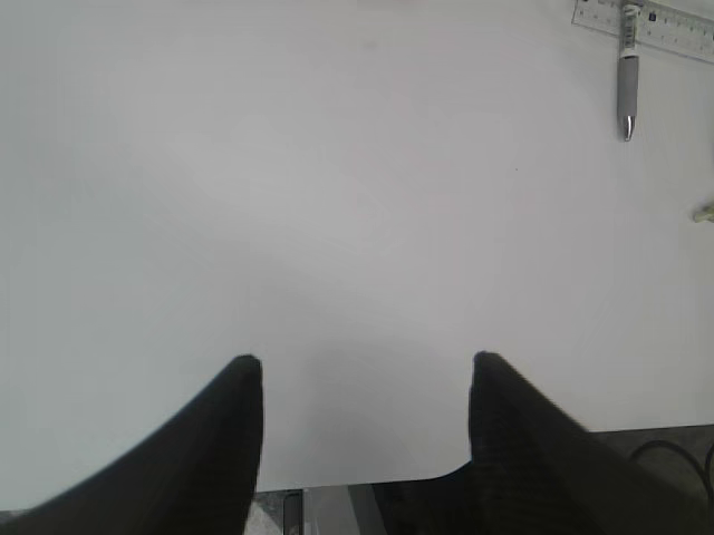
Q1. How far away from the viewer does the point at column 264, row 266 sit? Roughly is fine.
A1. 0.35 meters.

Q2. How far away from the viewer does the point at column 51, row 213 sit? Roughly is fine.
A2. 0.33 meters.

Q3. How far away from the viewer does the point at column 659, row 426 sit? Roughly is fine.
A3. 0.40 meters.

